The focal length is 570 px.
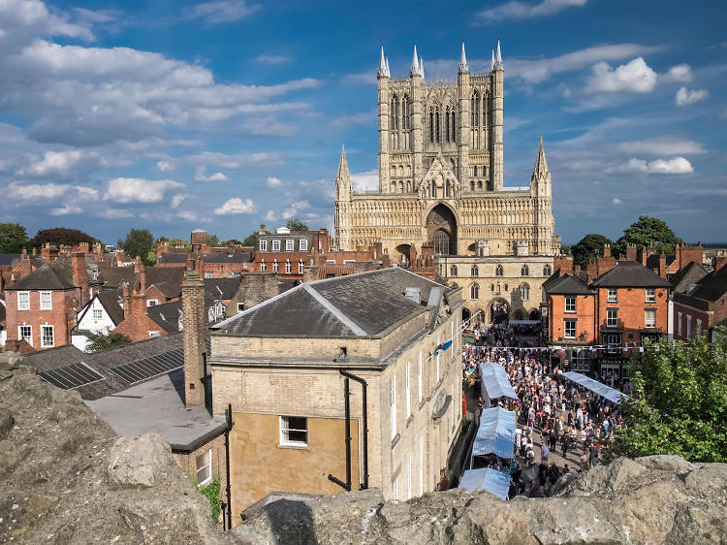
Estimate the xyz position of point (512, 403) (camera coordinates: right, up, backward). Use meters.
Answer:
(8.39, -7.41, -32.03)

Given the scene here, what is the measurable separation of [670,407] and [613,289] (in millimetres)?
29213

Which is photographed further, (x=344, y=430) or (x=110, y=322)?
(x=110, y=322)

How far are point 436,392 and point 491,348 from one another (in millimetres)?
28745

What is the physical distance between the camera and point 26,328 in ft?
120

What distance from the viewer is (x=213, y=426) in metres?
13.9

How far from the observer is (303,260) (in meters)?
57.9

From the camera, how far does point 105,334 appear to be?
36.9 m

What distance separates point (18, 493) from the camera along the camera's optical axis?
16.6 feet

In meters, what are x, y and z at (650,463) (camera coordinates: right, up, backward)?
(3.45, -2.29, -6.83)

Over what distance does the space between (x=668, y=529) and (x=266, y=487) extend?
10.5 meters

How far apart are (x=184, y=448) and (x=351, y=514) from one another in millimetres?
7820

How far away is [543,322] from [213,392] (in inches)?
1716

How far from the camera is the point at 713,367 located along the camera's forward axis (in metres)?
15.8

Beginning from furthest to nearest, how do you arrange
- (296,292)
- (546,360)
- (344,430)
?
(546,360), (296,292), (344,430)

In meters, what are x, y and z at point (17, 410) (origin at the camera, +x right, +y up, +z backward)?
(-3.54, -1.41, -5.81)

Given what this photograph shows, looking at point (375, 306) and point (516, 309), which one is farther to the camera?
point (516, 309)

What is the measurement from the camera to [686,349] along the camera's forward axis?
18.0 meters

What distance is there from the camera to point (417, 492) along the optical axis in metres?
18.2

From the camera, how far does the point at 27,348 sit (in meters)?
28.5

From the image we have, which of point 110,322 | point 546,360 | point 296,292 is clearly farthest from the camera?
point 546,360

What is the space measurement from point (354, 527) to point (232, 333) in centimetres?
965

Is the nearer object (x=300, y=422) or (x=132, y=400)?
(x=300, y=422)
